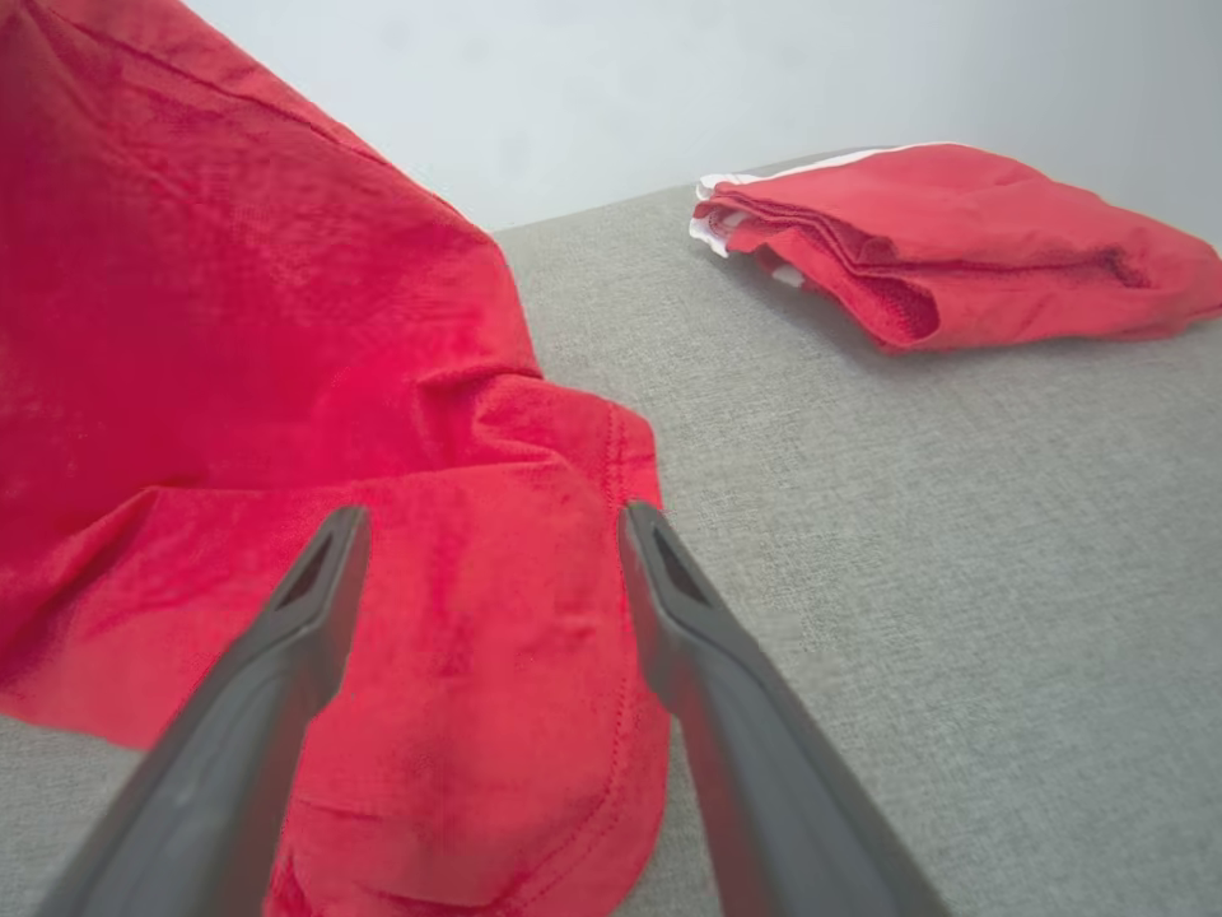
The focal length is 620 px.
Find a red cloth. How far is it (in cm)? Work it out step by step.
Position in the image: (110, 329)
Edge pixels: (6, 712), (386, 164)
Span in pixels = sqrt((386 - 6)^2 + (712 - 164)^2) = 667 px
Actual span: about 22.9 cm
Depth = focal length * actual span / span in pixels = 620 * 22.9 / 667 = 21.3 cm
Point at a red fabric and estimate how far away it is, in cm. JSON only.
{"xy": [975, 256], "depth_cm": 21.3}
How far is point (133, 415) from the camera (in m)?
0.219
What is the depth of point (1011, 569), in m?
0.174
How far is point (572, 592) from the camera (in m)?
0.179
